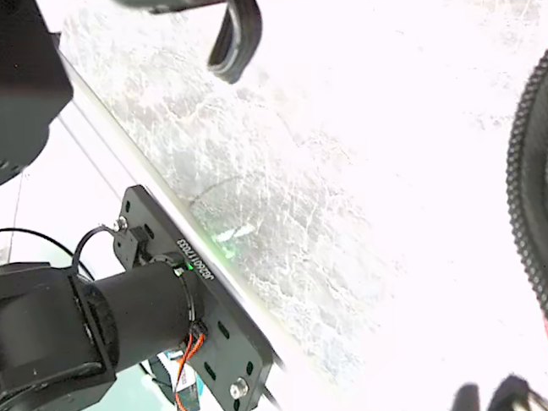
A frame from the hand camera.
Compared with the surface at x=333, y=320, is the surface at x=384, y=106 closer to the camera? Yes.
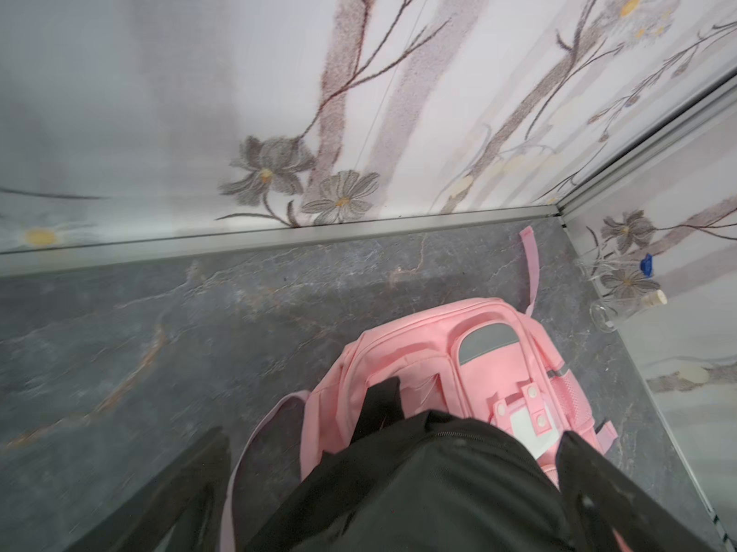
Compared with the surface at x=395, y=389, is the surface at x=213, y=527 closer to the camera? Yes.
